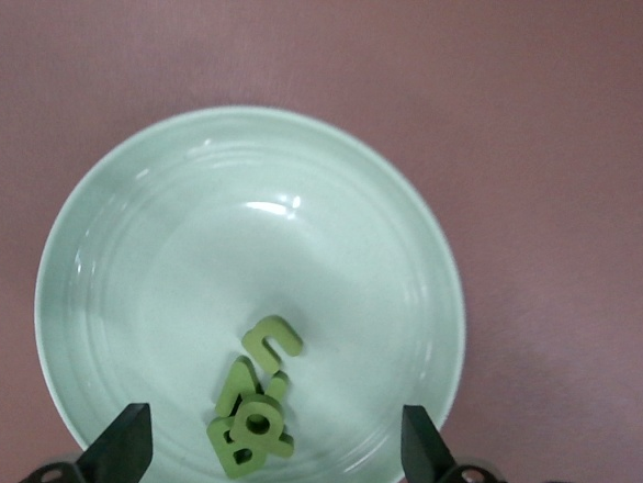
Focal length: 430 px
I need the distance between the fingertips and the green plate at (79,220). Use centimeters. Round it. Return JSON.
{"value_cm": 13}

